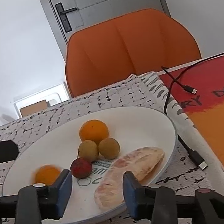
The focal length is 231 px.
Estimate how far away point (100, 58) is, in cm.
78.2
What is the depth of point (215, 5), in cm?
91.6
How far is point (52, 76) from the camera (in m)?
1.785
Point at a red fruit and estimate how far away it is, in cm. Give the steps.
Location: (81, 168)
Endpoints: (76, 177), (85, 159)
Apparent size = √((85 − 76)² + (177 − 159)²) = 20 px
Real size ≈ 2.4 cm
Distance from the camera = focal length × real size ÷ apparent size = 231 × 2.4 ÷ 20 = 27.7 cm
